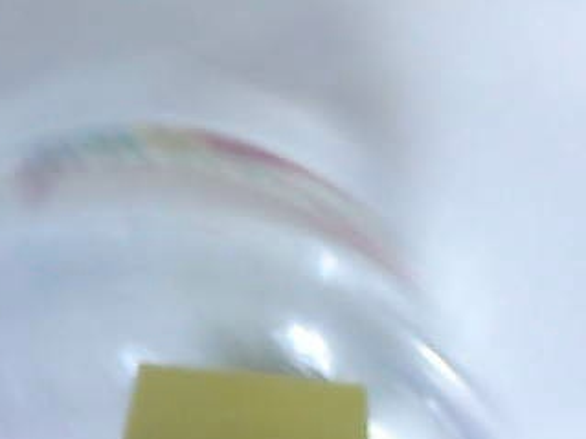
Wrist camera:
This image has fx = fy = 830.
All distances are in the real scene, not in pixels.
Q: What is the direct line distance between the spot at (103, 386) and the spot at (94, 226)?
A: 3.2 centimetres.
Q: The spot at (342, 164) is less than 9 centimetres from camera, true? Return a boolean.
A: False
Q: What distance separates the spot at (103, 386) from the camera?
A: 15.4 centimetres.
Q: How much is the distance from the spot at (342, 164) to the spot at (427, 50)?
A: 2.3 centimetres.
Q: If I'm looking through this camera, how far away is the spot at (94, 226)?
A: 14.2 centimetres.
